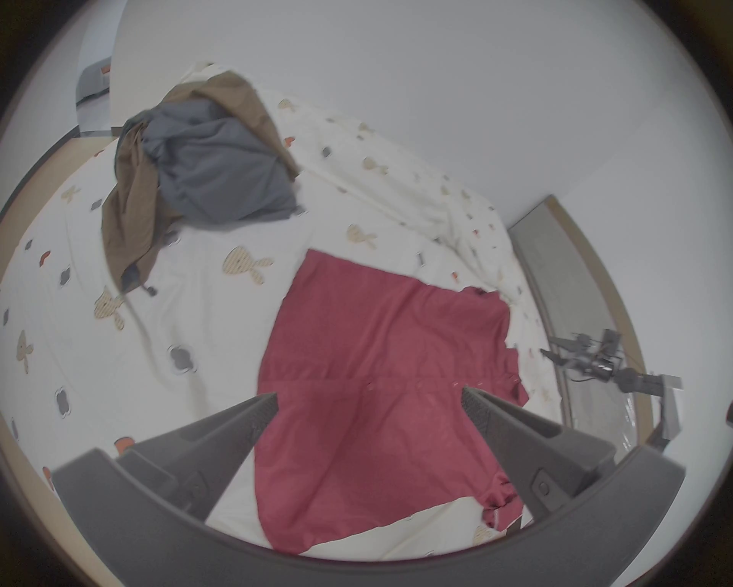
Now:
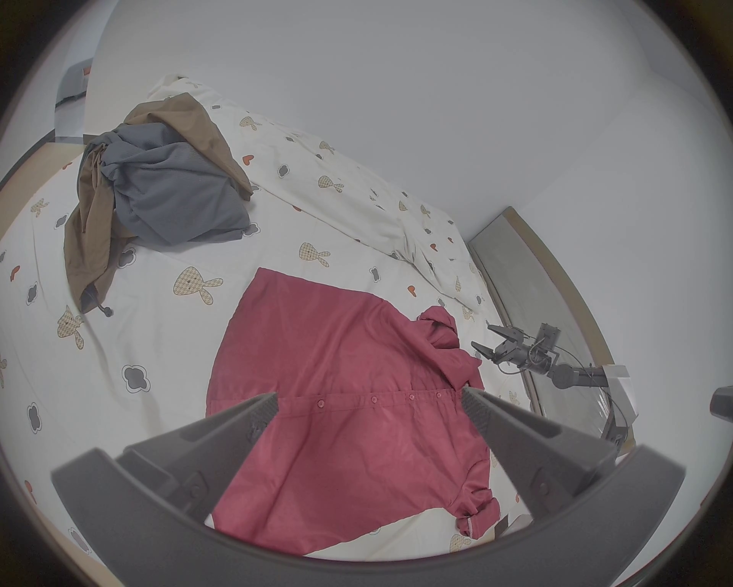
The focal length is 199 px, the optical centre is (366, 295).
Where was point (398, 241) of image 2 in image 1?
[443, 226]
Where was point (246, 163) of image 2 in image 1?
[288, 144]
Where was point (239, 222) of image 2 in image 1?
[287, 202]
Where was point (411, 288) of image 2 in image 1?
[455, 274]
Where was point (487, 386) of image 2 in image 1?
[524, 380]
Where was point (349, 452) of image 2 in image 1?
[394, 435]
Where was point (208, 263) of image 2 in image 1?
[257, 243]
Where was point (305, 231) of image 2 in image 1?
[351, 213]
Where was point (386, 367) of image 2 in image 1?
[432, 353]
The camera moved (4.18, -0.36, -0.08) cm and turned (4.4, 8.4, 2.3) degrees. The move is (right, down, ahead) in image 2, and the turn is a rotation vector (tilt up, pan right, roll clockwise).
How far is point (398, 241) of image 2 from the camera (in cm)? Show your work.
In image 1: (443, 226)
Lens distortion: small
With the camera's turn undone = (443, 226) rotated by (-4.4, -8.4, -2.3) degrees = (407, 243)
Parallax in x = 407 − 398 = 9 px, too small to triangulate
Depth by eye ≈ 63.8 cm
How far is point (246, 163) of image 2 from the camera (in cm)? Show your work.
In image 1: (288, 144)
Lens distortion: too large to triangulate
Depth by eye ≈ 50.6 cm
